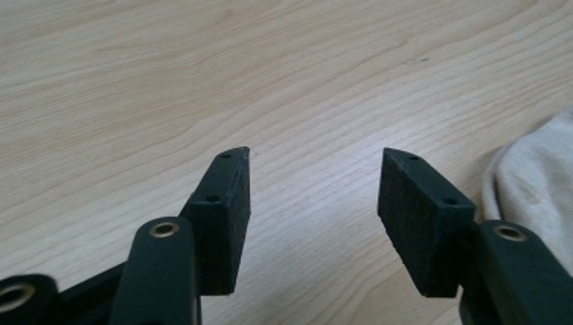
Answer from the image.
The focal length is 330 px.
[request] Is it the beige cloth at <555, 194> or the spot at pixel <358, 87> that's closer to the camera?
[reply] beige cloth at <555, 194>
[request] How much distance lies between the beige cloth at <555, 194> and the spot at pixel <81, 136>, point to point? I need it in millimetres. Just the number.
[reply] 250
[request] Find the real distance, not the image one, between the spot at pixel <412, 32> and the spot at pixel <351, 92>. I need it in millimetres. Just the number.
[reply] 79
[request] Guess how far the spot at pixel <412, 32> is from the lens. I need it in millimetres. Just the number.
[reply] 236
[request] The spot at pixel <351, 92> is how far from the camera? I need it in millimetres. Just the number.
[reply] 202
